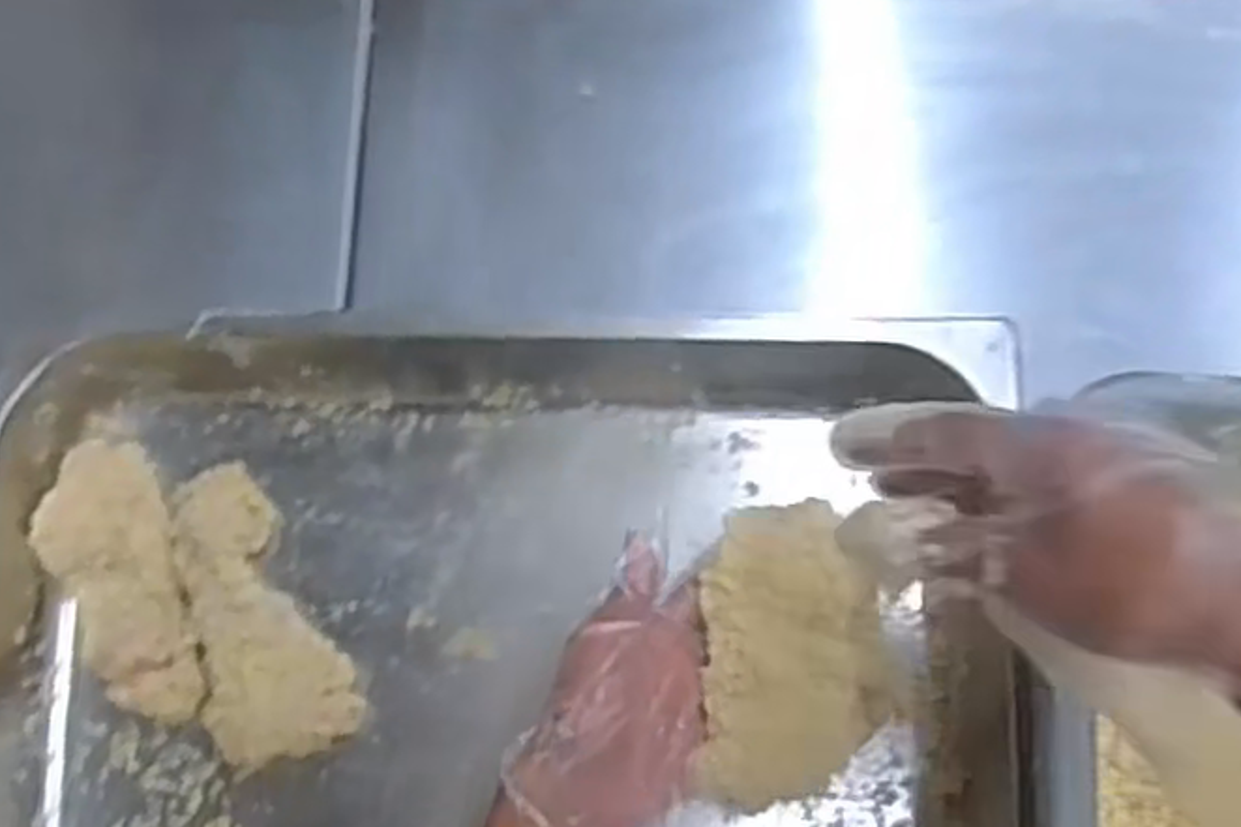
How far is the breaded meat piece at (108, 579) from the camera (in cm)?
63.6
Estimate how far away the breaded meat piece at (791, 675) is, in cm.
59.9
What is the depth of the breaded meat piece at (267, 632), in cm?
64.0
